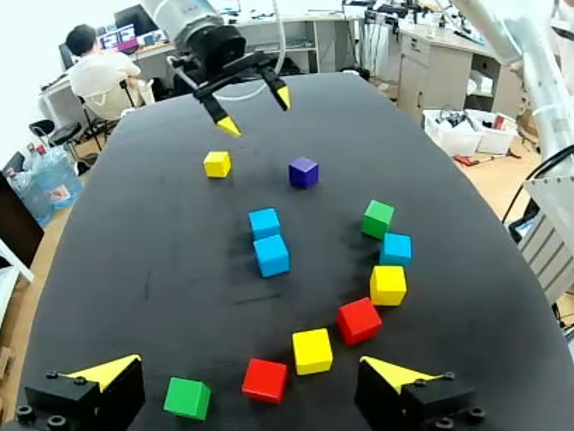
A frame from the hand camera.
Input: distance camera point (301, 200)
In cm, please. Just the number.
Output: 41
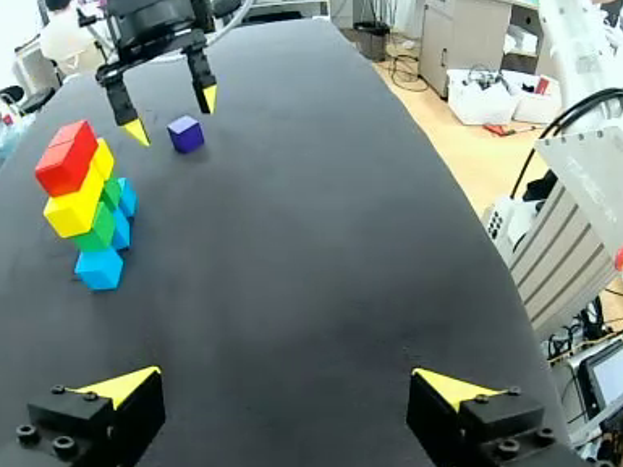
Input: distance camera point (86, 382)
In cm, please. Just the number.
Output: 21
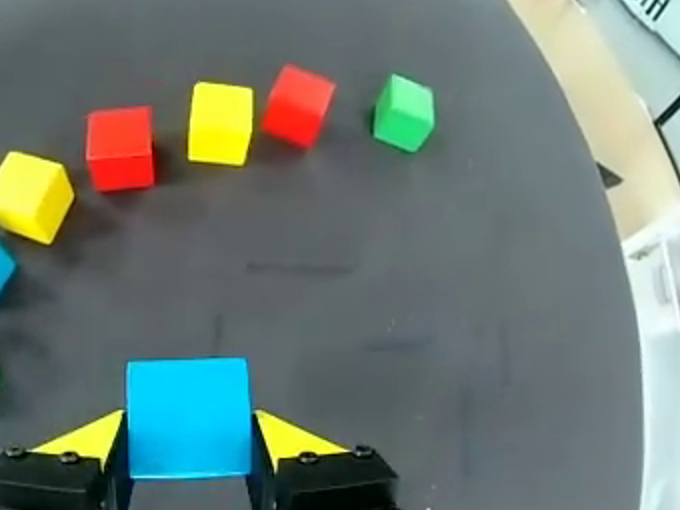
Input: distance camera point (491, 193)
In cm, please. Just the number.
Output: 28
